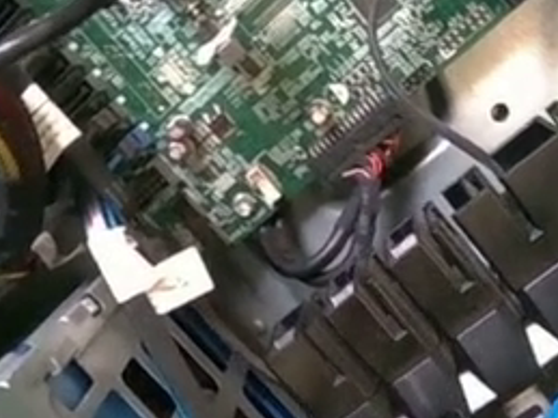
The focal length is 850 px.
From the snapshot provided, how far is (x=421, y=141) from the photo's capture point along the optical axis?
296 millimetres

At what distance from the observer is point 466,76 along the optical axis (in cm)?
29.2

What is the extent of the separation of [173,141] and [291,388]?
0.098m

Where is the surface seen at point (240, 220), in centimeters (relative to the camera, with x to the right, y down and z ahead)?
(-1.3, 0.5, 29.3)

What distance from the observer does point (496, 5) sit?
272mm

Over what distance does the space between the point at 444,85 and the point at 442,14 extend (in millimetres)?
27

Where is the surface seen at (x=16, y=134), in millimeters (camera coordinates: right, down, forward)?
(-67, -18, 219)

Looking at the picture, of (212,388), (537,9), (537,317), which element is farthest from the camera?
(537,9)

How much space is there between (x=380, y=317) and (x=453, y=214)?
3.2 cm

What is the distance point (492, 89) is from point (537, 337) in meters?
0.108

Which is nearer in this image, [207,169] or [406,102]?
[406,102]

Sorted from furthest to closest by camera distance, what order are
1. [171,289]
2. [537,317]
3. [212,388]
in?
[212,388] → [171,289] → [537,317]

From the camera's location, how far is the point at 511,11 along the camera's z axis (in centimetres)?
27.3

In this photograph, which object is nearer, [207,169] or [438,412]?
[438,412]

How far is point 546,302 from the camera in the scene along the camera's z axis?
20.9 centimetres

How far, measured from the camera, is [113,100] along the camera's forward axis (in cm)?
28.8

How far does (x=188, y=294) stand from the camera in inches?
9.38

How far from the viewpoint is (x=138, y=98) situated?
287 mm

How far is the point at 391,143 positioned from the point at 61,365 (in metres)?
0.135

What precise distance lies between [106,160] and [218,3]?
61 mm

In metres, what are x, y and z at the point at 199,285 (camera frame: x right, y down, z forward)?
(-0.022, 0.022, 0.238)

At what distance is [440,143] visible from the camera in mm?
296
